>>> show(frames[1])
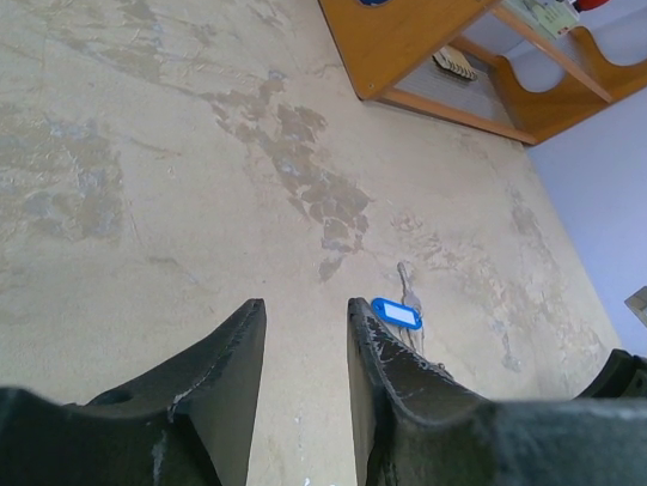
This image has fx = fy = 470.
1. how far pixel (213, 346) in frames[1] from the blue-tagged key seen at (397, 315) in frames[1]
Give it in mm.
294 millimeters
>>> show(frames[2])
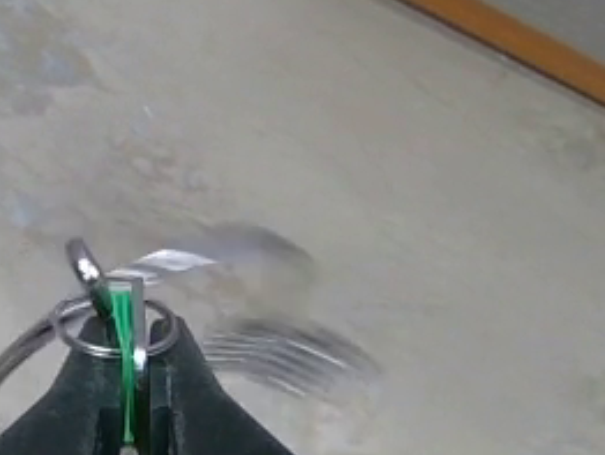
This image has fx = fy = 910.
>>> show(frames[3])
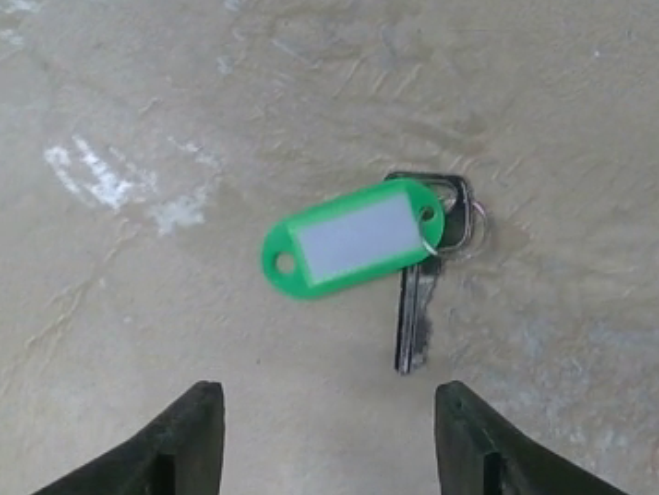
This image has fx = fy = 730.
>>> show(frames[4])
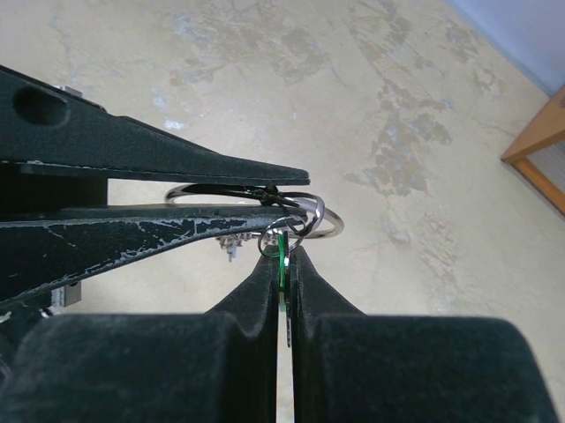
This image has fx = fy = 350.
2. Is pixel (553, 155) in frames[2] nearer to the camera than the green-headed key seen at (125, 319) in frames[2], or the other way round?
The green-headed key seen at (125, 319) in frames[2]
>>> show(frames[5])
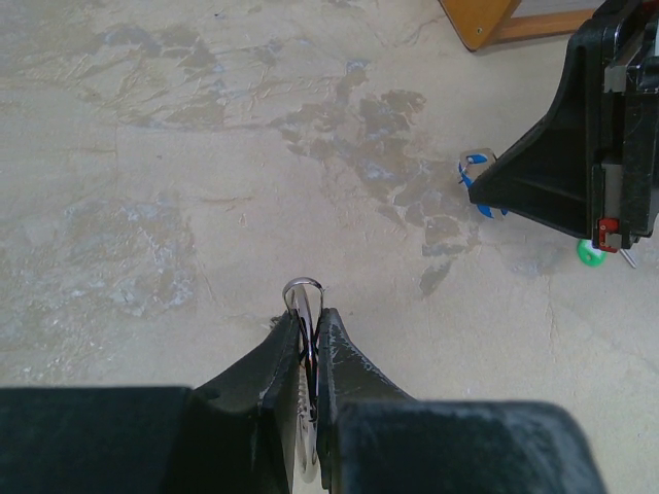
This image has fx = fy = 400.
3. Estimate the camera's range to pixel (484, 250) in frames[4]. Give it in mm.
464 millimeters
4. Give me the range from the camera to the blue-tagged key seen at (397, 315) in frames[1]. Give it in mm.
381 millimeters
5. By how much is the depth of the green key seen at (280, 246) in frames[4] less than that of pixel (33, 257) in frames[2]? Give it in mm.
267 millimeters
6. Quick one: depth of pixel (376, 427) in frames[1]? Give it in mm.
74 millimeters
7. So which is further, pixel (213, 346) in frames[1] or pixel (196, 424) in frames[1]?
Pixel (213, 346) in frames[1]
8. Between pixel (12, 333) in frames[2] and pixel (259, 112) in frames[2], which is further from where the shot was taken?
Pixel (259, 112) in frames[2]
